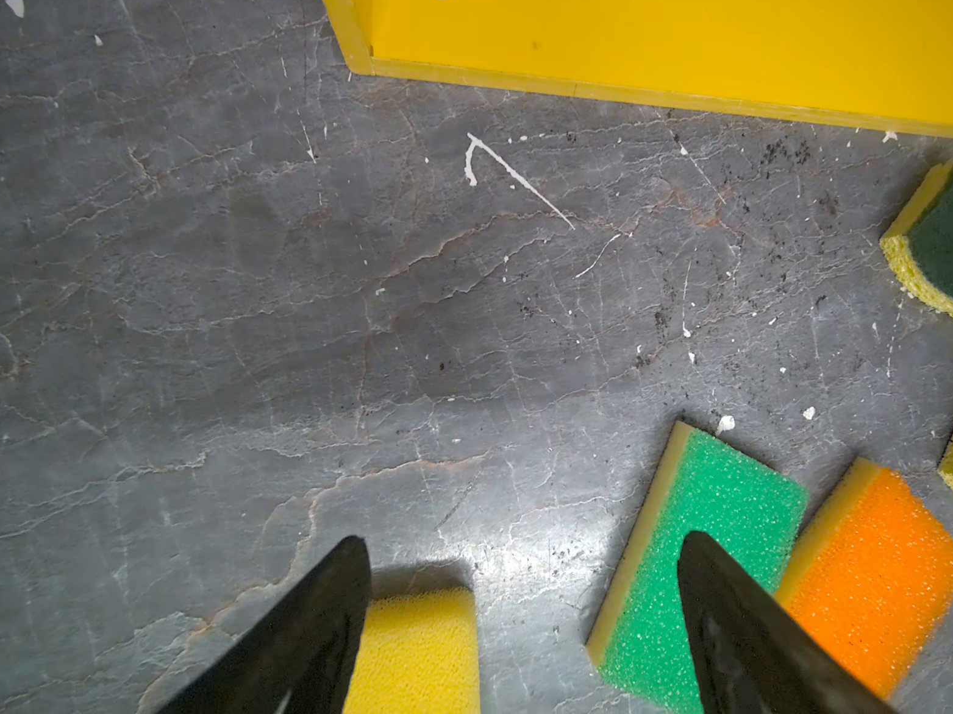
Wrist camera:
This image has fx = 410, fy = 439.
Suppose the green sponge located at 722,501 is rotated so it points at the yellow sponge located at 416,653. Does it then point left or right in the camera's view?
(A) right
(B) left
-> B
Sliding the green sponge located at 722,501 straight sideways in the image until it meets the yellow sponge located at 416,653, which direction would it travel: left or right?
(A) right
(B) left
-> B
